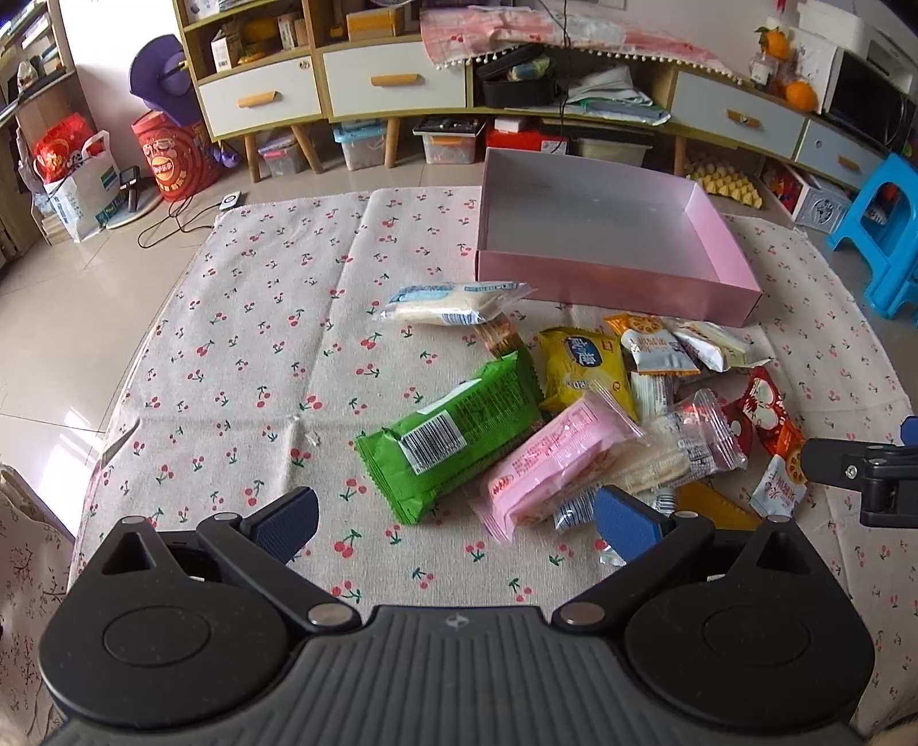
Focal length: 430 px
Q1. To grasp the green packet at (435, 449), what opening width is needed (centimetres)? Answer in a sentence.
A1. The width of the green packet at (435, 449) is 4.4 cm.

Q2. Compare the yellow snack packet at (578, 356) with the pink box: which one is closer to the camera? Answer in a sentence.
A2. Comparing how far the yellow snack packet at (578, 356) and the pink box are from the camera, the nearer is the yellow snack packet.

Q3. What distance is the green packet at (435, 449) from the camera at (centimetres)? Answer in a sentence.
A3. The image puts the green packet at (435, 449) at a depth of 21.6 cm.

